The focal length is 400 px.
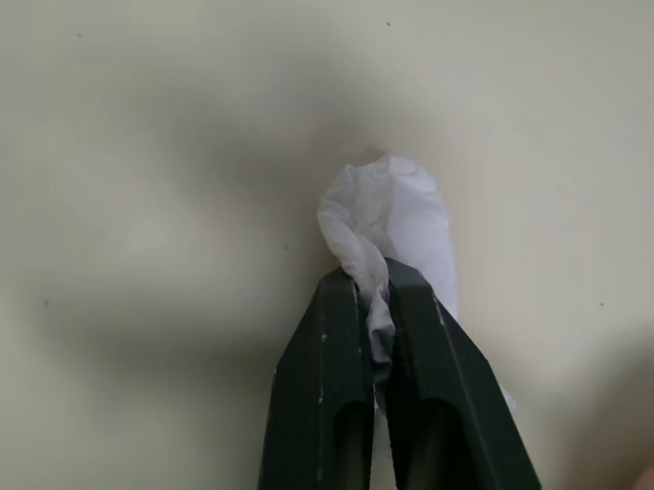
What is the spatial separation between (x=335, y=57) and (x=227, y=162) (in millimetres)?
46

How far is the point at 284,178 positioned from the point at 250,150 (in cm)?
1.1

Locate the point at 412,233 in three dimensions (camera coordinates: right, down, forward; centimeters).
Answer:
(2.1, -0.3, 9.5)

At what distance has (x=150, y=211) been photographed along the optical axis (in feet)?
0.31

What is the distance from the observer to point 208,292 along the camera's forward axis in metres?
0.10

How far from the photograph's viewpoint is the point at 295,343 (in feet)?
0.21

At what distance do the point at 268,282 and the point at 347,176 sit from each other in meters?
0.03

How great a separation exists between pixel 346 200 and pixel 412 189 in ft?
0.06

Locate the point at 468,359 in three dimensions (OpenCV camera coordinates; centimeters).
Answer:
(2.2, 1.8, 6.2)

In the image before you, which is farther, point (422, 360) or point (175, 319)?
point (175, 319)

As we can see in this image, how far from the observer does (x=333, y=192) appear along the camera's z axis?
3.72 inches

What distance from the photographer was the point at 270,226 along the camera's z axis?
0.10 m

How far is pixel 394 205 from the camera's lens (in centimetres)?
9.4

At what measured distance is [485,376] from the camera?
0.06 metres

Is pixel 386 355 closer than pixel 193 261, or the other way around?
pixel 386 355

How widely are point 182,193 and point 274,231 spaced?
0.02 metres

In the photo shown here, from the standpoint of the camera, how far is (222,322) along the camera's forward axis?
0.310ft

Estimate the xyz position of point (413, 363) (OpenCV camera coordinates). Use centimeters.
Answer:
(1.4, 1.8, 6.1)

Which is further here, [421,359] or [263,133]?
[263,133]

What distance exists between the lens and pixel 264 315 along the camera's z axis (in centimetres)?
9.7

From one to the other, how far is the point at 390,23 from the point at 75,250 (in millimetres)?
111
